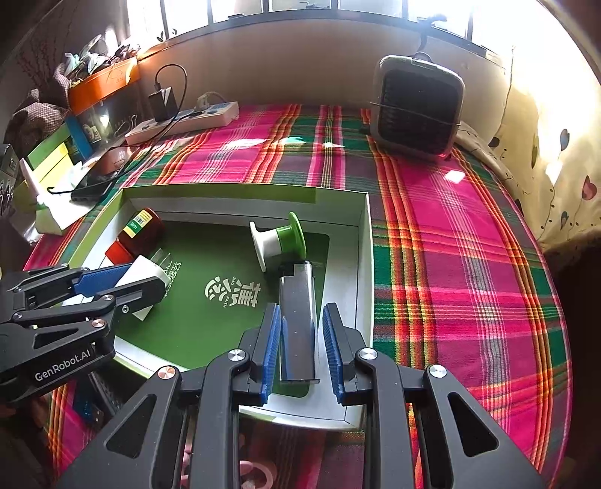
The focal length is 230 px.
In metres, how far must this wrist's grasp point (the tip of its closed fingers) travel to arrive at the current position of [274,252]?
0.043

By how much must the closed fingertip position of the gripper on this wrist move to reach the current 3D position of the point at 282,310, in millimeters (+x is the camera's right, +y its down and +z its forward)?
(-11, -3, 2)

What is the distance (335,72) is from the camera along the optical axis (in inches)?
13.94

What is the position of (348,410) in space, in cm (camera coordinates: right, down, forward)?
(2.7, 8.6, 10.2)

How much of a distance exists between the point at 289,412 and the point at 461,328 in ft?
0.414

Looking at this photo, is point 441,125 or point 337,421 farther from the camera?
point 441,125

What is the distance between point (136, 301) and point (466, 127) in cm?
55.9

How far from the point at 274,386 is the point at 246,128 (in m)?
0.351

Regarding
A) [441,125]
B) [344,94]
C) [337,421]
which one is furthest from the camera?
[344,94]

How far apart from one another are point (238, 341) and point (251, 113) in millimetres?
407

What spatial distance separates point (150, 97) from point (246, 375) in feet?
1.627

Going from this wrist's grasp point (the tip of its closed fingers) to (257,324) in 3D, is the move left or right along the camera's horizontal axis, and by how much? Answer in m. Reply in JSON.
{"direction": "left", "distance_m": 0.027}

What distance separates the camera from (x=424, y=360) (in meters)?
0.118

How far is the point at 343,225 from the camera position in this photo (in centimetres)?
18.1

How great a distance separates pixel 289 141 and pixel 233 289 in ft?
0.703

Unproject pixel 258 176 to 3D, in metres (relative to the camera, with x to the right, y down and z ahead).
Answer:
(-0.043, -0.081, 0.235)

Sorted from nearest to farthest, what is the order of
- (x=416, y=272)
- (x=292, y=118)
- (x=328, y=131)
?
(x=416, y=272) < (x=328, y=131) < (x=292, y=118)

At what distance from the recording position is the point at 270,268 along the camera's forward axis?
15.0 cm

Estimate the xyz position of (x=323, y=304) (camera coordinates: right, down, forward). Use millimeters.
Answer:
(16, 33, 144)

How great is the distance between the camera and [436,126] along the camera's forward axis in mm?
213

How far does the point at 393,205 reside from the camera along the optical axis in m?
0.202

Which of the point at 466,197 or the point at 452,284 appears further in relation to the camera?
the point at 466,197

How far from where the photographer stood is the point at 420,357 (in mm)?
119

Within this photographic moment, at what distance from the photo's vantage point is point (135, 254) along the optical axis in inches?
5.84

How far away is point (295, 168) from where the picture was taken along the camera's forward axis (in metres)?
0.242

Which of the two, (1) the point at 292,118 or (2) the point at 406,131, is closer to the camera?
(2) the point at 406,131

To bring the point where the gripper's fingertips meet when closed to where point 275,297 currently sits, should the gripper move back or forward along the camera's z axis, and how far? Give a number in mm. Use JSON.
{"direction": "forward", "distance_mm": 19}
